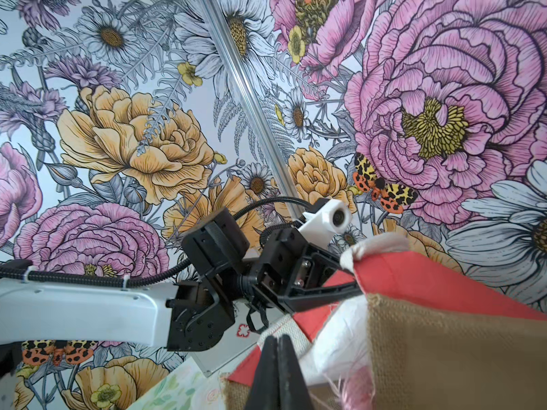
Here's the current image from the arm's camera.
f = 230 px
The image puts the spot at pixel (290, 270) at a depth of 229 millimeters.
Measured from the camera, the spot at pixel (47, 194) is 529 millimeters away.
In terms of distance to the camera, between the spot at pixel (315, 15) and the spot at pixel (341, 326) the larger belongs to the spot at pixel (315, 15).
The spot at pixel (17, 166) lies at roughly 506 millimeters from the camera.
